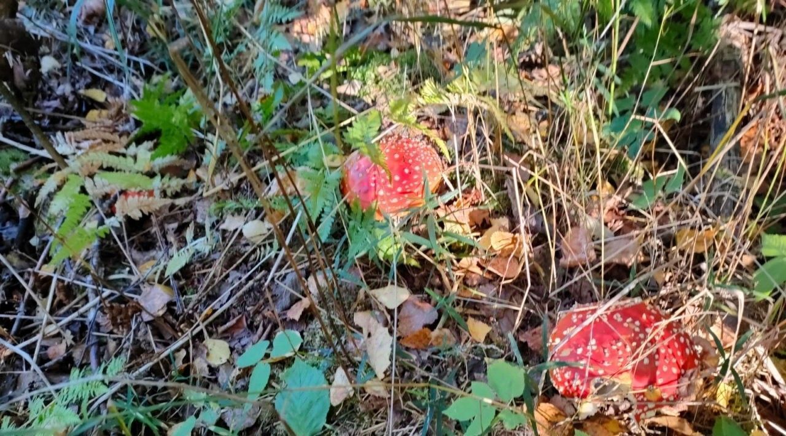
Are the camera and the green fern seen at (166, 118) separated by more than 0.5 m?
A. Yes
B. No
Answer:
A
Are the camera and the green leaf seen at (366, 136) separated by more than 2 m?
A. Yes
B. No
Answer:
B
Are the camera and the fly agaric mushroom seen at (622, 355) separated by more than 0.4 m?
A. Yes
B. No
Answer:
A
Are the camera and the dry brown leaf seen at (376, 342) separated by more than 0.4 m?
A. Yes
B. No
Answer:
A
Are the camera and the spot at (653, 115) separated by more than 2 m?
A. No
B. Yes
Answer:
A
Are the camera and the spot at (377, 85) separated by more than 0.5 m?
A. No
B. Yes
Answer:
B
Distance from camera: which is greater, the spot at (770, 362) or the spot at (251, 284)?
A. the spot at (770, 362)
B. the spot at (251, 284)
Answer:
B
